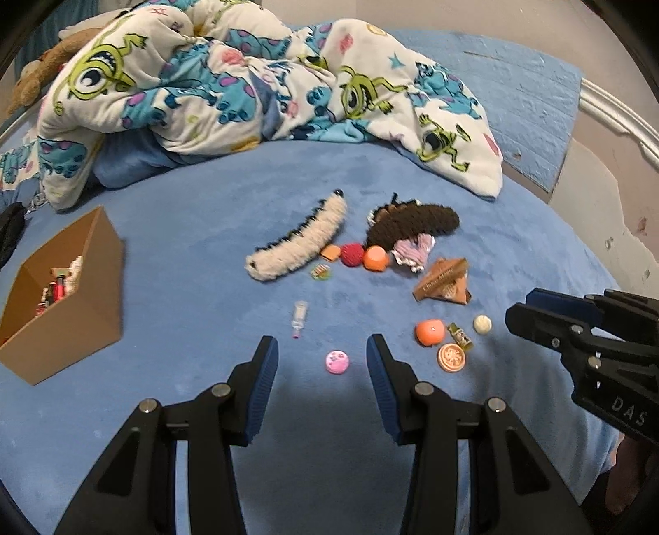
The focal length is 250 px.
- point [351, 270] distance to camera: 25.2 centimeters
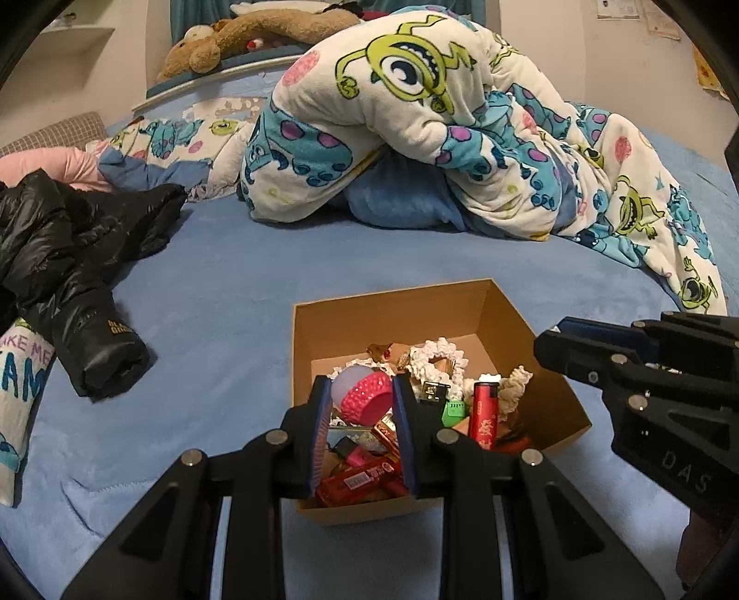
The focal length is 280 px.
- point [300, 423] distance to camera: 8.9 centimeters
